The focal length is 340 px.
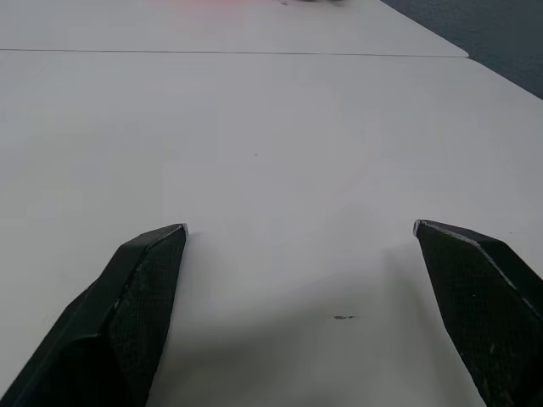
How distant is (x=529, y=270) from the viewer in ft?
0.218

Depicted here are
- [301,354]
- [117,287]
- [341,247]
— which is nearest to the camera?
[117,287]

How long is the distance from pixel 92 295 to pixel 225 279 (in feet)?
0.142

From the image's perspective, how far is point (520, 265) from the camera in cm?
6.8

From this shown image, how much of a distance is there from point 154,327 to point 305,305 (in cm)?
4.3

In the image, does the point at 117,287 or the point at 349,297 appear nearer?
the point at 117,287

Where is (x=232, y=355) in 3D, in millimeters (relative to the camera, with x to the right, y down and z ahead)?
(-8, 39, 85)

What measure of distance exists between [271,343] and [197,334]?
0.064 feet

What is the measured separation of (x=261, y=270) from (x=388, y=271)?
41 mm

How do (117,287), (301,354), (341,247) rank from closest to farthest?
(117,287) < (301,354) < (341,247)

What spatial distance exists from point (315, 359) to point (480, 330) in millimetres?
39

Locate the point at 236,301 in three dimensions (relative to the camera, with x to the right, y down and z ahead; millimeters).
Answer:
(-9, 28, 96)

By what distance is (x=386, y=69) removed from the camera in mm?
253

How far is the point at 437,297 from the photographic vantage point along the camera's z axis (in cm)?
8.7

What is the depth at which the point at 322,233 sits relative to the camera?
0.117 m

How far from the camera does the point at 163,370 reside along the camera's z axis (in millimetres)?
80

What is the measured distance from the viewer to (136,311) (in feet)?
0.216

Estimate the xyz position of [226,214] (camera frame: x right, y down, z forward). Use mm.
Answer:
(-14, 4, 117)

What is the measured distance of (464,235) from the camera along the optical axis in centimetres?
8.0

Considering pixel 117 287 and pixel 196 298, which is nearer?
pixel 117 287

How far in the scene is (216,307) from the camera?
0.307ft

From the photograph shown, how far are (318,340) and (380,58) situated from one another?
251mm

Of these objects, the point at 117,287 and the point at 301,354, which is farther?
the point at 301,354
